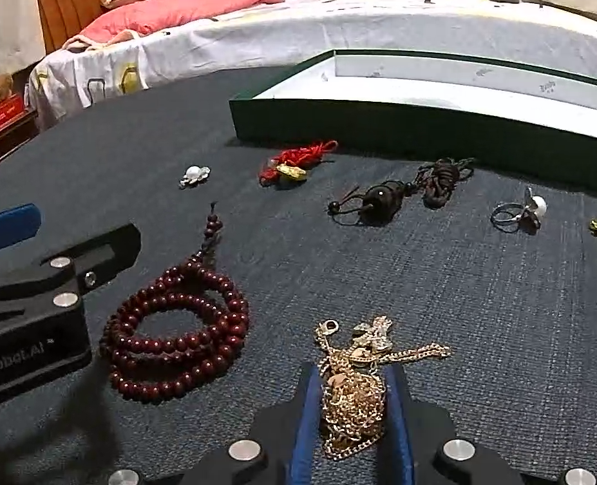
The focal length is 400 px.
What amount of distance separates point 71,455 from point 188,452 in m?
0.051

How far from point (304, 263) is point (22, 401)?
15.0 centimetres

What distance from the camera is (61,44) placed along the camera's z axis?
4.118 feet

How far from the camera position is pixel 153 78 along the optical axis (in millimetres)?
868

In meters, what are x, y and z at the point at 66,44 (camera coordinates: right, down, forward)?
(-0.892, -0.748, 1.165)

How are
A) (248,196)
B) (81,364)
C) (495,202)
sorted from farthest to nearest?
(248,196), (495,202), (81,364)

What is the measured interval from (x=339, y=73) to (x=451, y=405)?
0.428 m

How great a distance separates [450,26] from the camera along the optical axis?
529 millimetres

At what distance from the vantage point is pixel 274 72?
60.2cm

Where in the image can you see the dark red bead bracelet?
(177, 334)

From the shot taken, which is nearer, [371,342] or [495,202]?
[371,342]

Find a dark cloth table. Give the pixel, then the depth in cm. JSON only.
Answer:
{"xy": [579, 377], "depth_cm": 10.9}

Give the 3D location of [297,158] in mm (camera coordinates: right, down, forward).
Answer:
(-2, -54, 252)

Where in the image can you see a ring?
(514,214)

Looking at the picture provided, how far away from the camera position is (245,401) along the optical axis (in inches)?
5.01

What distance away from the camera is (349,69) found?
0.446 m

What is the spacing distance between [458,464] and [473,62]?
1.385ft

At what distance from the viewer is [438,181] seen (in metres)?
0.211

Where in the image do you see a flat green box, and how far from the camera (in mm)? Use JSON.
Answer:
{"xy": [449, 134], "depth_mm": 234}

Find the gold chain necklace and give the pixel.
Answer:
(354, 387)

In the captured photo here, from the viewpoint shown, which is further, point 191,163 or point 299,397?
point 191,163

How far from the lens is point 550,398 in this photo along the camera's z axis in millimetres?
106
